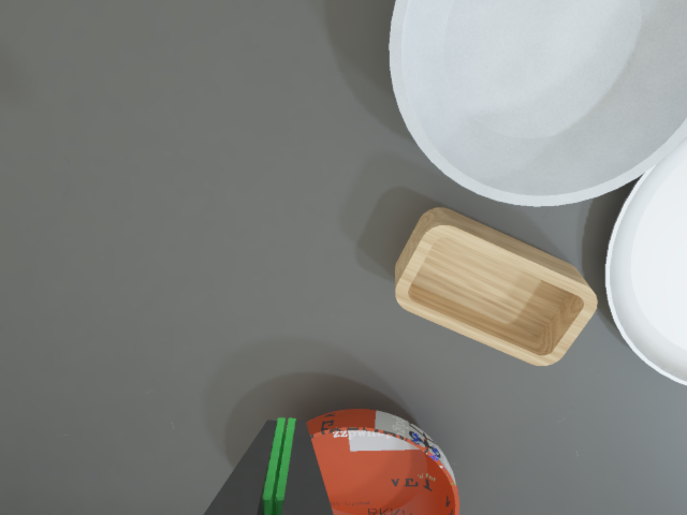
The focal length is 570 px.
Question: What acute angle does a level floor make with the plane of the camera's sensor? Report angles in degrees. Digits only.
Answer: 24

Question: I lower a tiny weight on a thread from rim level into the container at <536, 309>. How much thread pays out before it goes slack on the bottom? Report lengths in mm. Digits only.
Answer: 17

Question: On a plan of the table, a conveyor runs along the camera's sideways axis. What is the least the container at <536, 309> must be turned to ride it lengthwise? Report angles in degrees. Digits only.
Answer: 24

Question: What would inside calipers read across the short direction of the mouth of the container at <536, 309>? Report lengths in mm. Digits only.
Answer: 31

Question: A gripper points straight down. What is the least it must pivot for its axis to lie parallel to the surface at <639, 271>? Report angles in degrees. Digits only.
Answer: 90

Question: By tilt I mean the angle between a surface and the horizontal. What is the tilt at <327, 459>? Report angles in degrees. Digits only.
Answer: 0

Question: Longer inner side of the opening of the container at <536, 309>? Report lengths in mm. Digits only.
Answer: 67

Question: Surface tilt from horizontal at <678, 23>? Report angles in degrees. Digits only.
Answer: 48

